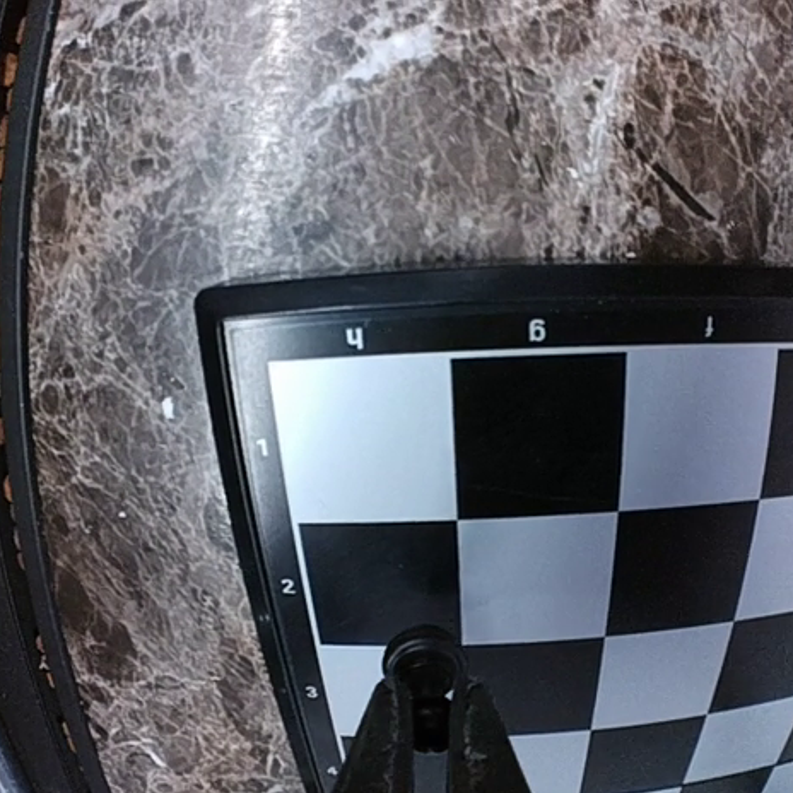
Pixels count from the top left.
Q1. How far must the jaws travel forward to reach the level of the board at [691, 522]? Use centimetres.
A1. Looks like 3 centimetres.

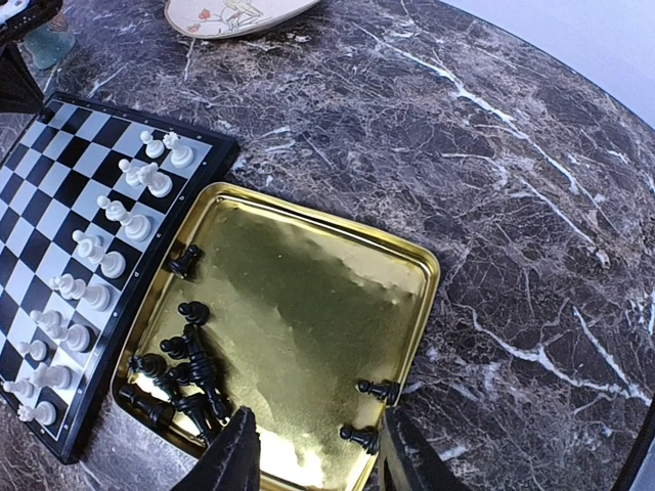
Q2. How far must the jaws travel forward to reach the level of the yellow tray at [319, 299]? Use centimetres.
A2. Looks like 12 centimetres.

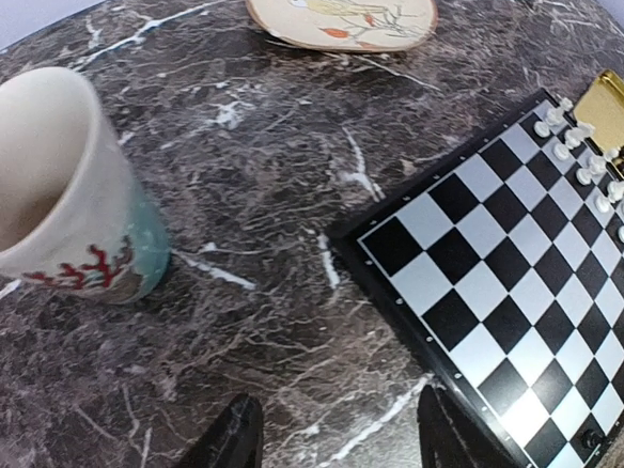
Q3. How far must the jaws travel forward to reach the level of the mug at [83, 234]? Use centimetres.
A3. Looks like 4 centimetres.

